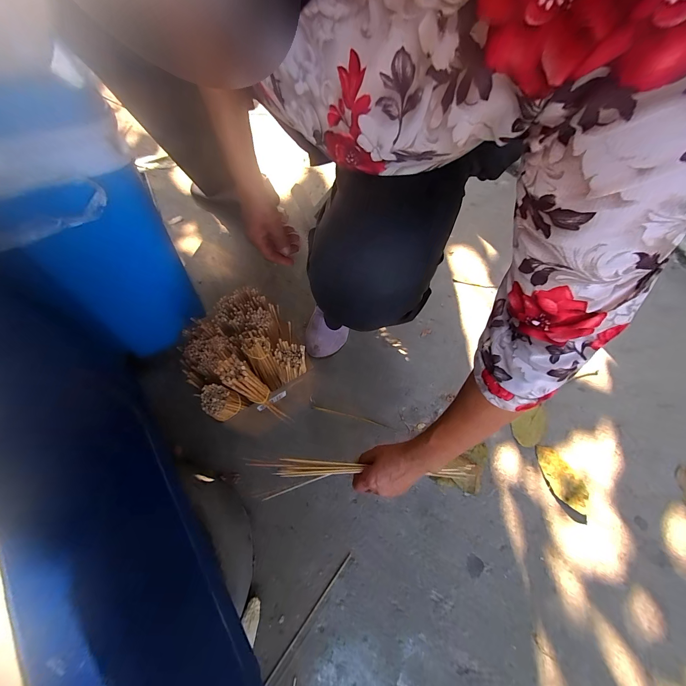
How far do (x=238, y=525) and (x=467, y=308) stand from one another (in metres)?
0.752

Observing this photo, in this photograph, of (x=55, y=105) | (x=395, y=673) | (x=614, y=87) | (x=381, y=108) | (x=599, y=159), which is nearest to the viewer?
(x=614, y=87)

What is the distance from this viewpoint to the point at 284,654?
0.439 meters

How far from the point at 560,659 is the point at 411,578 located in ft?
0.856

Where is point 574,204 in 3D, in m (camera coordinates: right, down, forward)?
(0.127, -0.076, 0.158)

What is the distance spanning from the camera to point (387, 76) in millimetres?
174

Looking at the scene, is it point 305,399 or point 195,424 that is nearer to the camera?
point 195,424

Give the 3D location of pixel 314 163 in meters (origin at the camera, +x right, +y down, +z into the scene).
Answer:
(-0.041, -0.258, 0.413)

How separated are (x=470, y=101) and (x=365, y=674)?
696mm

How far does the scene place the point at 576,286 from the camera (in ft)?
0.654

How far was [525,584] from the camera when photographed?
1.683ft

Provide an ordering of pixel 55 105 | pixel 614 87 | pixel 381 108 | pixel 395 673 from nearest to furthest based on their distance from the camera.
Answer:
pixel 614 87, pixel 381 108, pixel 55 105, pixel 395 673

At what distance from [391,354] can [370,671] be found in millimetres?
541

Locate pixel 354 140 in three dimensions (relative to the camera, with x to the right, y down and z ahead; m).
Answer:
(0.009, -0.161, 0.230)

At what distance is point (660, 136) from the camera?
11.9cm

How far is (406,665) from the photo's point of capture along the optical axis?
1.478 feet

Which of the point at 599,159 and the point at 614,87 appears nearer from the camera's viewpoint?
the point at 614,87

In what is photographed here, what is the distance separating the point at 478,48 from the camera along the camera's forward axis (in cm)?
13.2

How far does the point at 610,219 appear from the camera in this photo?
15.5 cm

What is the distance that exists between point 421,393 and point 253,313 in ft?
1.427

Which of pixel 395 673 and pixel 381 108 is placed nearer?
pixel 381 108

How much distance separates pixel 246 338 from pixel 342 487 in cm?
37.6

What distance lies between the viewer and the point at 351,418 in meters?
0.617
